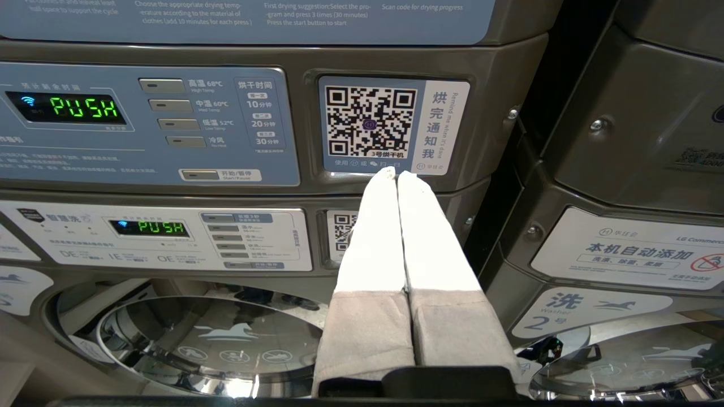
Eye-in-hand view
point x=195, y=242 distance from viewpoint: 14 inches
depth of the QR sticker at pixel x=370, y=121: 10 inches
point x=57, y=342 depth estimate: 26 inches
